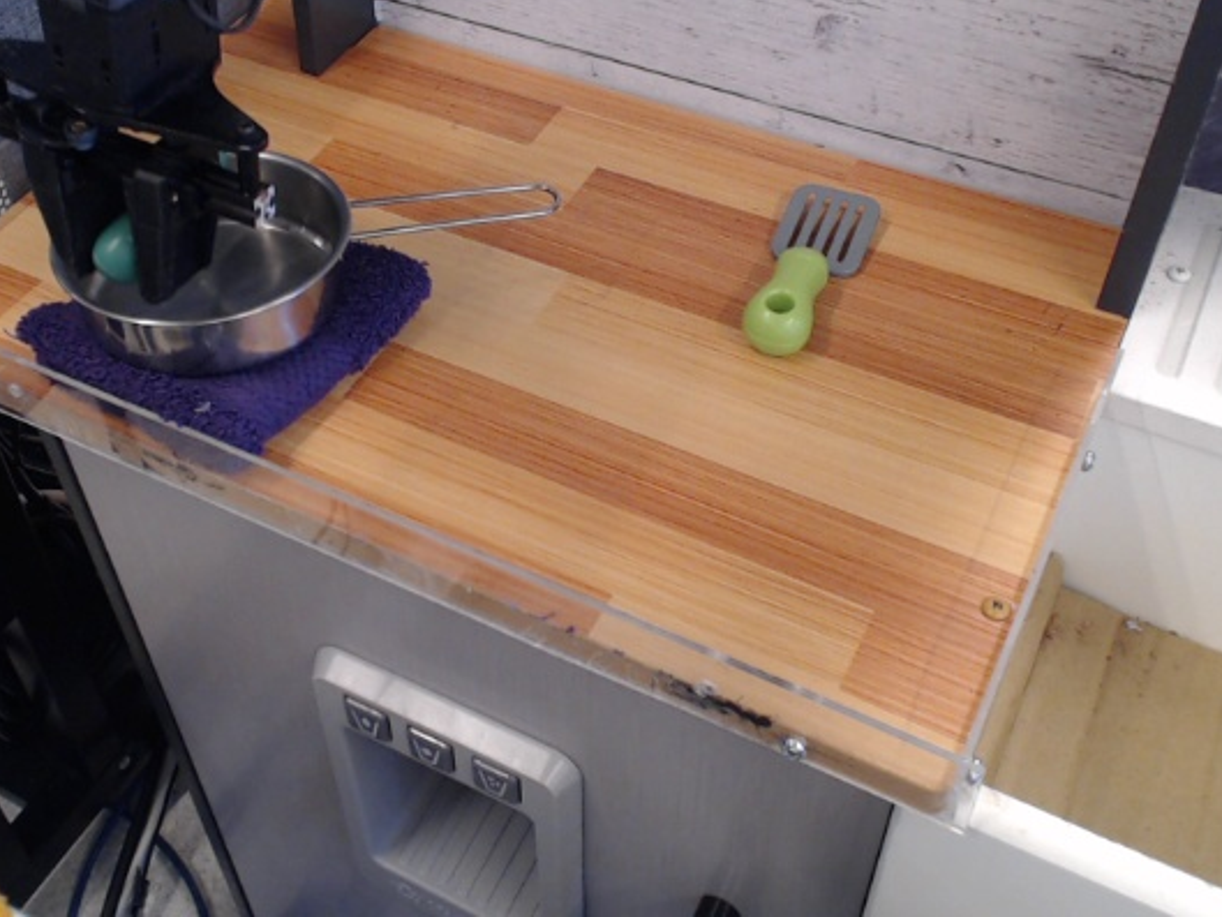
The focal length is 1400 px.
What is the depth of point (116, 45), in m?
0.39
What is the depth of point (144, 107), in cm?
40.5
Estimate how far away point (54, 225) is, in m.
0.44
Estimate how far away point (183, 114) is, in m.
0.40
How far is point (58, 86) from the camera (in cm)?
40.4
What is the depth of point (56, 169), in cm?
42.3
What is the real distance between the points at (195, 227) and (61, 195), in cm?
4.1
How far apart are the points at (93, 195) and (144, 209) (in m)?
0.04
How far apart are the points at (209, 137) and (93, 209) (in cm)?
7.1
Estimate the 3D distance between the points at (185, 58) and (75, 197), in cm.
5.9
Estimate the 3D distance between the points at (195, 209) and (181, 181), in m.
0.01
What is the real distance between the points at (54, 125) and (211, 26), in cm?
5.6
